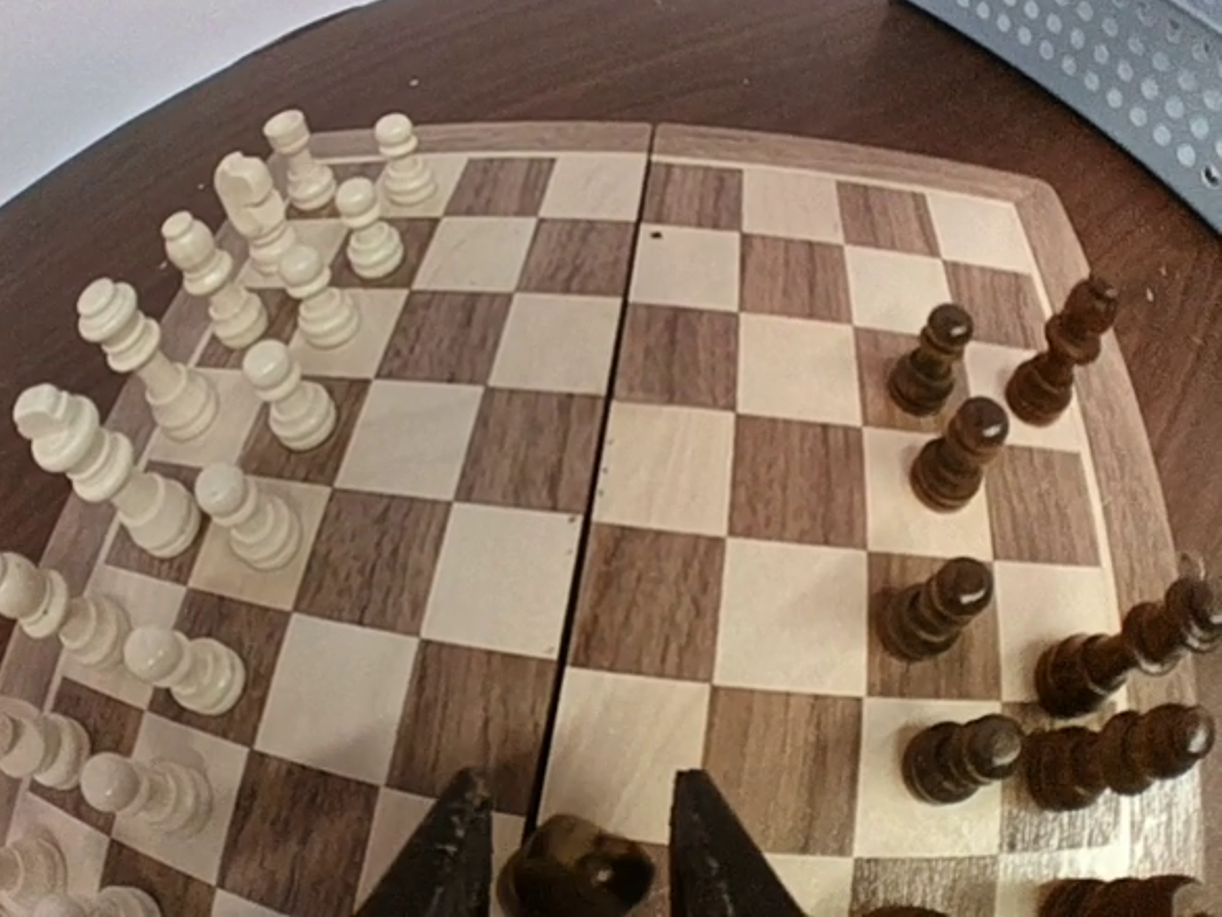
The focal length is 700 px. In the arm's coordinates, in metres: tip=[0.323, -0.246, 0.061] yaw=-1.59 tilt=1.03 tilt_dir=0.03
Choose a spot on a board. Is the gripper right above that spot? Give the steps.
Board: pixel (609, 516)
Spot straight below the gripper: (591, 809)
Offset right in the image ≈ 0.004 m
Offset up in the image ≈ 0.059 m
Image right, in the arm's axes = (cos(yaw), sin(yaw)) = (cos(-1.59), sin(-1.59)) = (-0.019, -1.000)
Image up, in the arm's axes = (-sin(yaw), cos(yaw)) = (1.000, -0.019)
Move = offset right × image right + offset up × image up = 0.004 × (-0.019, -1.000) + 0.059 × (1.000, -0.019) = (0.059, -0.005) m
Target = tip + move = (0.323, -0.246) + (0.059, -0.005) = (0.382, -0.251) m
Length of the move = √(0.059² + (-0.005)²) = 0.059 m
Lined up (within 0.02 m)? 0.059 ≥ 0.02, so no
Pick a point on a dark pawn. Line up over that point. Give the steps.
Dark pawn: pixel (952, 460)
Spot straight below the gripper: (591, 809)
Offset right in the image ≈ 0.075 m
Offset up in the image ≈ 0.060 m
Image right, in the arm's axes = (cos(yaw), sin(yaw)) = (cos(-1.59), sin(-1.59)) = (-0.019, -1.000)
Image up, in the arm's axes = (-sin(yaw), cos(yaw)) = (1.000, -0.019)
Move = offset right × image right + offset up × image up = 0.075 × (-0.019, -1.000) + 0.060 × (1.000, -0.019) = (0.059, -0.076) m
Target = tip + move = (0.323, -0.246) + (0.059, -0.076) = (0.382, -0.322) m
Length of the move = √(0.059² + (-0.076)²) = 0.096 m
Lined up before the move (within 0.02 m)? 0.096 ≥ 0.02, so no
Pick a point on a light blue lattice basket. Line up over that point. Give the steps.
Light blue lattice basket: pixel (1104, 7)
Spot straight below the gripper: (591, 809)
Offset right in the image ≈ 0.235 m
Offset up in the image ≈ 0.268 m
Image right, in the arm's axes = (cos(yaw), sin(yaw)) = (cos(-1.59), sin(-1.59)) = (-0.019, -1.000)
Image up, in the arm's axes = (-sin(yaw), cos(yaw)) = (1.000, -0.019)
Move = offset right × image right + offset up × image up = 0.235 × (-0.019, -1.000) + 0.268 × (1.000, -0.019) = (0.264, -0.240) m
Target = tip + move = (0.323, -0.246) + (0.264, -0.240) = (0.587, -0.486) m
Length of the move = √(0.264² + (-0.240)²) = 0.357 m
Lined up before the move (within 0.02 m)? 0.357 ≥ 0.02, so no
